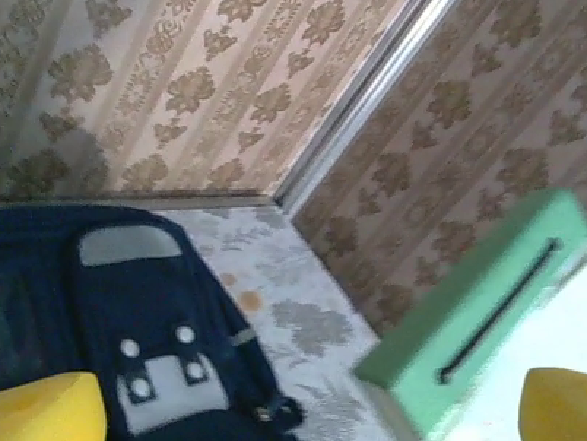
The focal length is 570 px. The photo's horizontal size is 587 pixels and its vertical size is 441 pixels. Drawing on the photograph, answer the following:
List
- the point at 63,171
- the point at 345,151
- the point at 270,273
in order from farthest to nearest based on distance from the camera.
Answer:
the point at 345,151, the point at 270,273, the point at 63,171

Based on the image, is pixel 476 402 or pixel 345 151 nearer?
pixel 476 402

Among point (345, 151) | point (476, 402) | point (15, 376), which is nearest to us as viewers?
point (476, 402)

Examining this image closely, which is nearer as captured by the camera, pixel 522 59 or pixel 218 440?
pixel 218 440

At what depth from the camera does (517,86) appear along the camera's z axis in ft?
2.357

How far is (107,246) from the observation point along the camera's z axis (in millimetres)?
501

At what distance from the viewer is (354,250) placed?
0.902 m

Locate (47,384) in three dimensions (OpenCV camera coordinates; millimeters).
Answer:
(-37, 25, 88)

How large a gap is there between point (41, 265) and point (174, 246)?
13.2cm

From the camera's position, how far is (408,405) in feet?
0.481

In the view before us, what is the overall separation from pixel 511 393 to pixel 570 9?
0.657 metres

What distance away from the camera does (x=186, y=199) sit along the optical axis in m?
0.809

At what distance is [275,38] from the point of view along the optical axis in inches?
27.20

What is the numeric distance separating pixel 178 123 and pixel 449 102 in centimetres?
37.0

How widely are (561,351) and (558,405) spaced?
0.321 ft

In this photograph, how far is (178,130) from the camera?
28.35 inches

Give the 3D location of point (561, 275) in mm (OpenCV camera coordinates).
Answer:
(82, 17, 173)

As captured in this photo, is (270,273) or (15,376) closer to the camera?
(15,376)

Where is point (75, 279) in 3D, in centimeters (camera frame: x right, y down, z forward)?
(-17.8, 4.8, 46.8)

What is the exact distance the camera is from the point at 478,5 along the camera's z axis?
0.745m

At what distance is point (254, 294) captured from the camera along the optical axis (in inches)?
28.73

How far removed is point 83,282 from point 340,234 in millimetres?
510

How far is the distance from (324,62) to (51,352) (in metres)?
0.524
